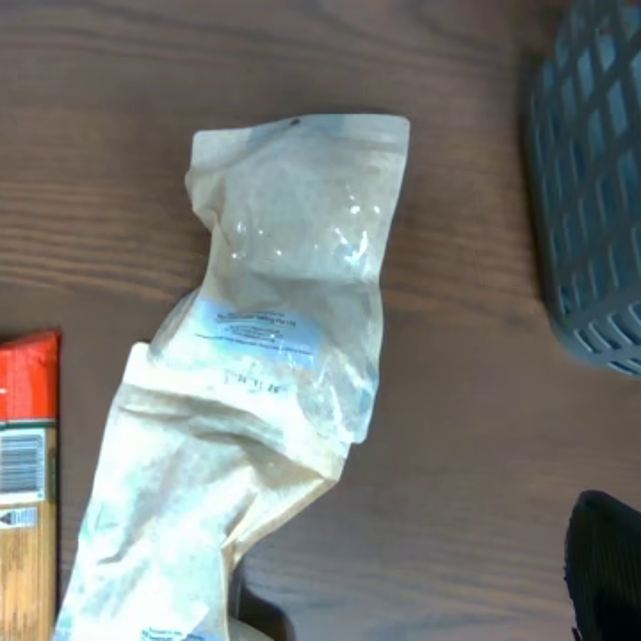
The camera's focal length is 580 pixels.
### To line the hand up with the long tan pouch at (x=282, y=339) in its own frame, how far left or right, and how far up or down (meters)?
0.019 meters right; 0.084 meters down.

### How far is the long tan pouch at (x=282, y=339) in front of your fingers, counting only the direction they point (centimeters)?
22.4 centimeters.

